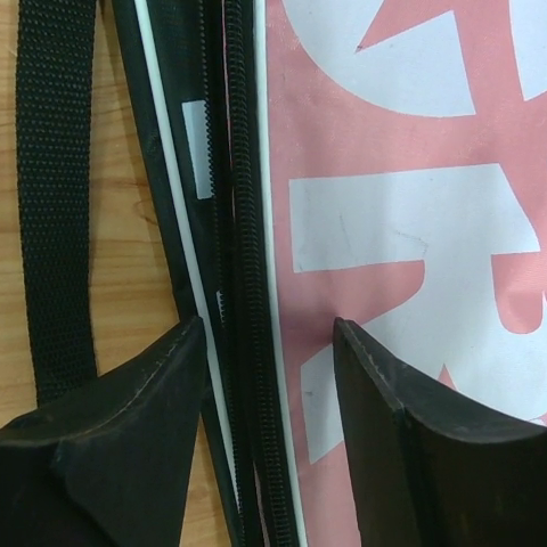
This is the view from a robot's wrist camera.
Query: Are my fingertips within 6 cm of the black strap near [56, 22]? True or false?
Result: false
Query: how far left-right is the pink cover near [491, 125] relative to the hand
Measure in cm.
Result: right: 8.3 cm
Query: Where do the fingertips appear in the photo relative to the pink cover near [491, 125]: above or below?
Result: below
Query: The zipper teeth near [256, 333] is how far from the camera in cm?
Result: 14.9 cm
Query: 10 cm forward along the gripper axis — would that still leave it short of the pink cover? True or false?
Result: false
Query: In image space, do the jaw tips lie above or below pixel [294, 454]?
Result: above
